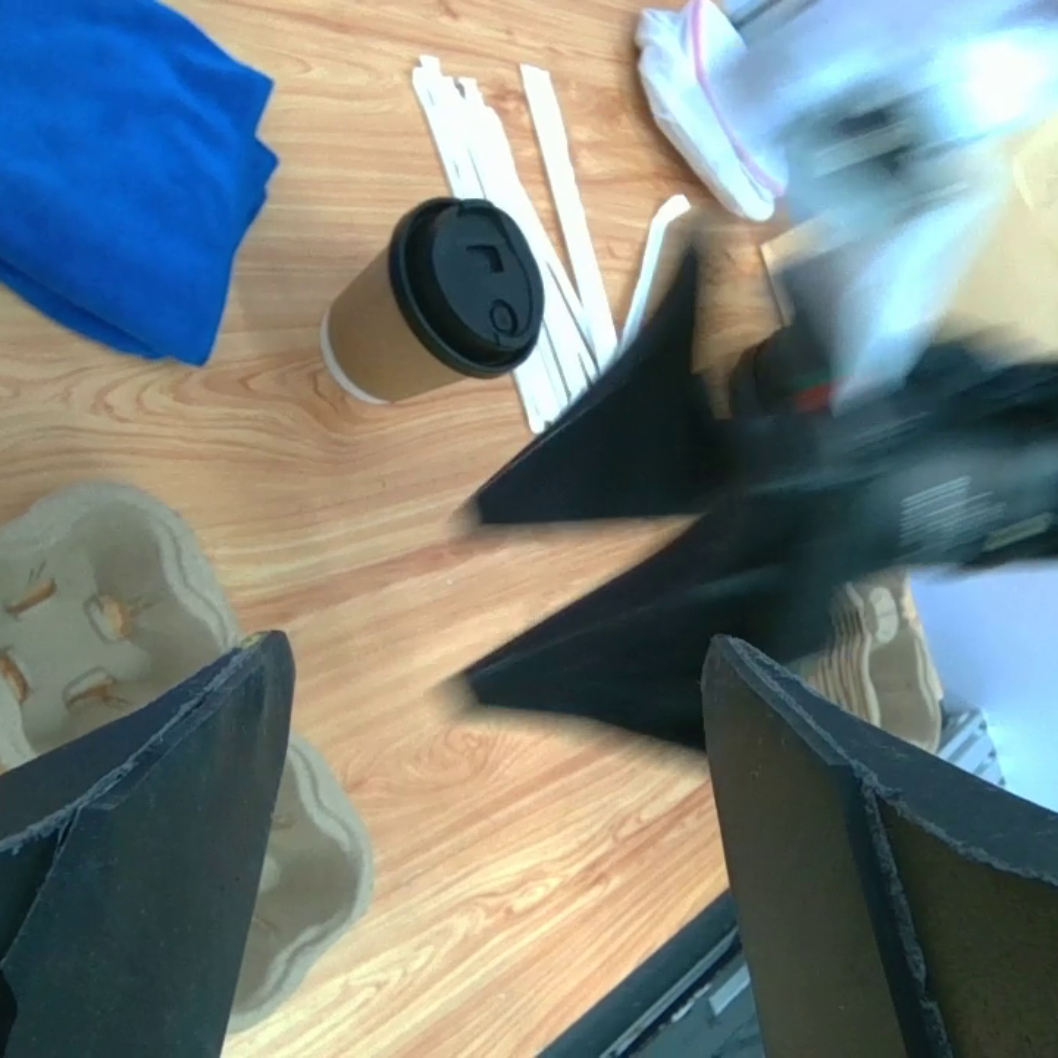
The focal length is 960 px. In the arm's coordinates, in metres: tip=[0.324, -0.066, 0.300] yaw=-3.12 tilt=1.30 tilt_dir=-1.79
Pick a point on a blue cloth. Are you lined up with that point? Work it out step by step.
Blue cloth: pixel (88, 156)
Spot straight below the gripper: (4, 781)
Gap right in the image ≈ -0.020 m, after correcting for the viewing angle (in raw pixels, the point is right of the landing spot)
Gap up in the image ≈ 0.256 m
Image right, in the arm's axes = (cos(yaw), sin(yaw)) = (cos(-3.12), sin(-3.12)) = (-1.000, -0.022)
Image up, in the arm's axes = (-sin(yaw), cos(yaw)) = (0.022, -1.000)
Move = gap right * image right + gap up * image up = -0.020 * (-1.000, -0.022) + 0.256 * (0.022, -1.000) = (0.026, -0.256) m
Goal = tip + move = (0.324, -0.066) + (0.026, -0.256) = (0.350, -0.322) m
Length of the move = sqrt(0.026^2 + (-0.256)^2) = 0.257 m
Lined up (within 0.02 m)? 0.257 >= 0.02, so no
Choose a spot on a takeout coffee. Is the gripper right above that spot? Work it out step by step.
Takeout coffee: pixel (443, 299)
Spot straight below the gripper: (4, 781)
Gap right in the image ≈ 0.122 m
Gap up in the image ≈ 0.211 m
Image right, in the arm's axes = (cos(yaw), sin(yaw)) = (cos(-3.12), sin(-3.12)) = (-1.000, -0.022)
Image up, in the arm's axes = (-sin(yaw), cos(yaw)) = (0.022, -1.000)
Move = gap right * image right + gap up * image up = 0.122 * (-1.000, -0.022) + 0.211 * (0.022, -1.000) = (-0.117, -0.214) m
Goal = tip + move = (0.324, -0.066) + (-0.117, -0.214) = (0.207, -0.280) m
Length of the move = sqrt((-0.117)^2 + (-0.214)^2) = 0.244 m
Lined up (within 0.02 m)? 0.244 >= 0.02, so no
